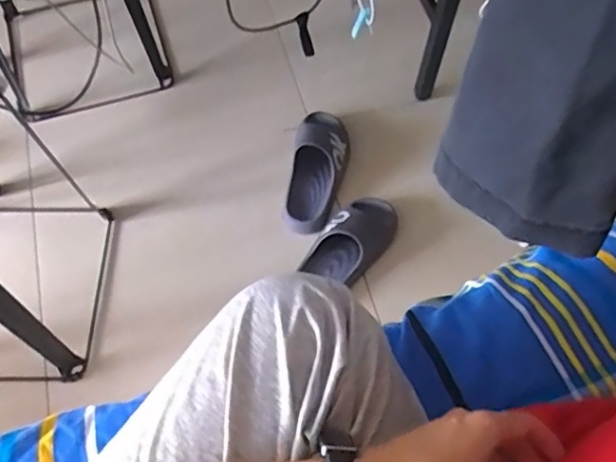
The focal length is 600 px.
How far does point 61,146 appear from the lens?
1.25 m

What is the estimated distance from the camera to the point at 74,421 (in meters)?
0.54

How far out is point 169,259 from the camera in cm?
115.3

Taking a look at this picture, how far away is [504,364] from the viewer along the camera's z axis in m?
0.53

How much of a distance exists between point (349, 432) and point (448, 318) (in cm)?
19.1

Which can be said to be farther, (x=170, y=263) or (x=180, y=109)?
(x=180, y=109)

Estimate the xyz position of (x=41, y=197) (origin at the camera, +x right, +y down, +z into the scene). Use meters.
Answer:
(-0.539, -0.067, 1.210)

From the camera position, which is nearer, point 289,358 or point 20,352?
point 289,358

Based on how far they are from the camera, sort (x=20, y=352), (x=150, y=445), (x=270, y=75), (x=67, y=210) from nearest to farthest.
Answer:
(x=150, y=445), (x=20, y=352), (x=67, y=210), (x=270, y=75)

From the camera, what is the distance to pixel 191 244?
1167 mm

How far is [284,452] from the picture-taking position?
0.41 meters

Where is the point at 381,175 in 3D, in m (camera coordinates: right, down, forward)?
(0.143, -0.110, 1.173)

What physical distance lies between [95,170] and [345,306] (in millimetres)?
918

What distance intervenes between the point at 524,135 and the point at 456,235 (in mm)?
956

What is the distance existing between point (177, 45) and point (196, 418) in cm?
115.6

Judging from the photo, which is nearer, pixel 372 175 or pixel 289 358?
pixel 289 358

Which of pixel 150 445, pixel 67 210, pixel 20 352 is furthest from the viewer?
pixel 67 210

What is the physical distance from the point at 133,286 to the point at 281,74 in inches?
21.64

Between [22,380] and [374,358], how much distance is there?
0.81 m

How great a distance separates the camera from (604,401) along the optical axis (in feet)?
1.64

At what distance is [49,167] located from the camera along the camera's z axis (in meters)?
1.25

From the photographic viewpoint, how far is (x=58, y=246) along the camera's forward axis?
1144 mm

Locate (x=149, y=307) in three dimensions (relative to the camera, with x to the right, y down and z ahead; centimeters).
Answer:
(-29.3, 14.2, 110.7)
